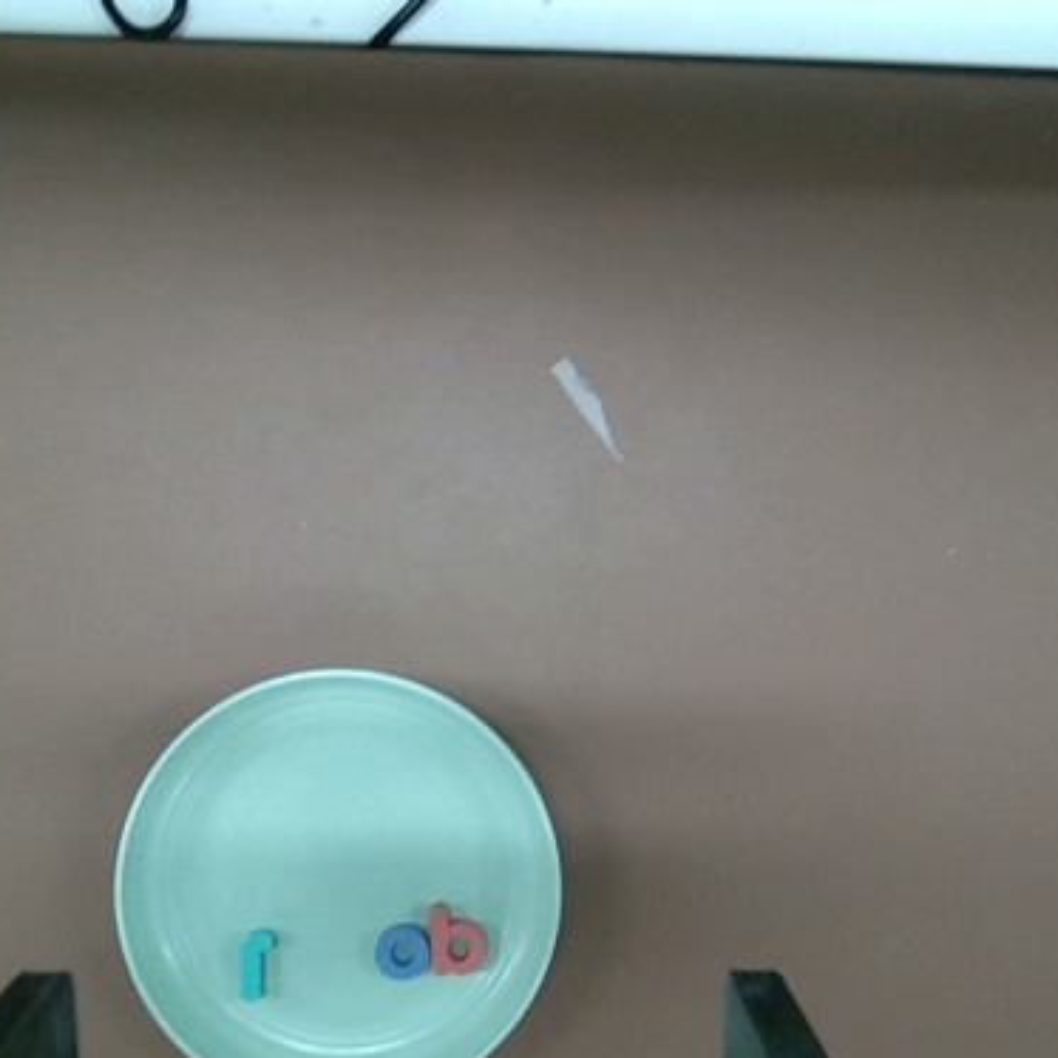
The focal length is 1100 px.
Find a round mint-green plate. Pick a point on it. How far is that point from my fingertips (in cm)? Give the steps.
Where the fingertips would meet: at (405, 995), depth ~ 16.4 cm
Round mint-green plate: at (330, 806), depth ~ 50.8 cm
Ahead = object depth - fingertip depth = 50.8 - 16.4 = 34.4 cm
Right of the fingertips ~ -5.6 cm
Down from the fingertips ~ 4.3 cm
Total distance = sqrt(ahead**2 + right**2 + down**2) = sqrt(34.4**2 + (-5.6)**2 + 4.3**2) = 35.1 cm
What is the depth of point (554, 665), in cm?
51.1
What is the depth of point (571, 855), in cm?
51.1
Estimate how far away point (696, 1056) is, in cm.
51.1
